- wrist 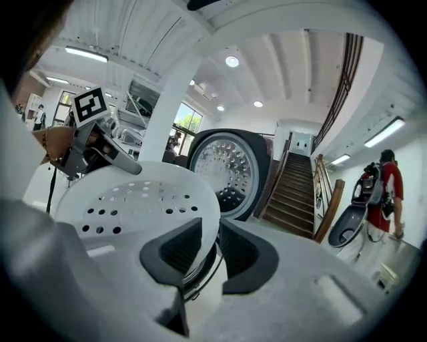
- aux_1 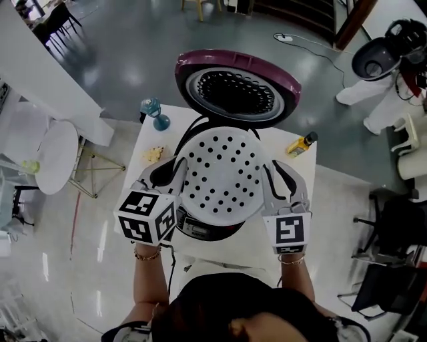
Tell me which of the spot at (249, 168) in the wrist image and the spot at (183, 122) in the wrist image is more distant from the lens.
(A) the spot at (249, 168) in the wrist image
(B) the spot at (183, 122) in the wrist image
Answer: (B) the spot at (183, 122) in the wrist image
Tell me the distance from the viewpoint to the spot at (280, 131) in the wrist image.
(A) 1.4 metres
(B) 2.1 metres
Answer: (B) 2.1 metres
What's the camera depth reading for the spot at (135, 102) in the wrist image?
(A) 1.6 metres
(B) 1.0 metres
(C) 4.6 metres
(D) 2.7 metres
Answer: (B) 1.0 metres
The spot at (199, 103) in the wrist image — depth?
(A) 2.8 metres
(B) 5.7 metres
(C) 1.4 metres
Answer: (B) 5.7 metres
